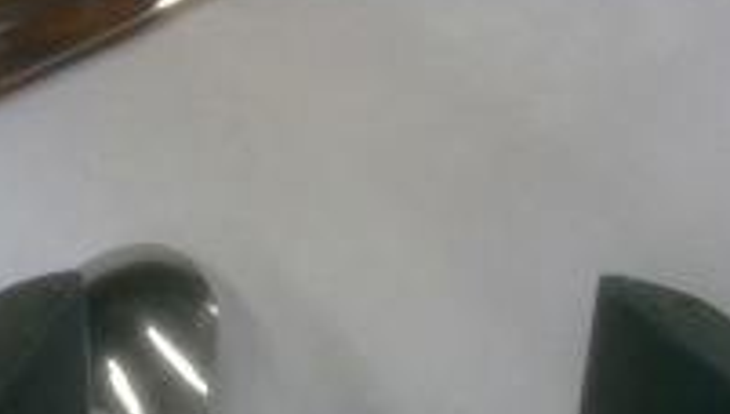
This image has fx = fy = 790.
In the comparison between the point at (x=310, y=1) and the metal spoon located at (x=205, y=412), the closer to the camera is the metal spoon located at (x=205, y=412).
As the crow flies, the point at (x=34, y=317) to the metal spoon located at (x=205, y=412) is 0.071 meters.
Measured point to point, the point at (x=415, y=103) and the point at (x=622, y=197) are 0.052 meters apart.
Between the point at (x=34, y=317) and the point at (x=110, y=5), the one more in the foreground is the point at (x=34, y=317).
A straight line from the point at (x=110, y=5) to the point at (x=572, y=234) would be 0.127 meters long.
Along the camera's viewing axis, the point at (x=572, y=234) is 0.177 meters out.
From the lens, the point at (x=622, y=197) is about 0.182 meters away.
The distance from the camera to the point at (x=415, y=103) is 0.196 meters.
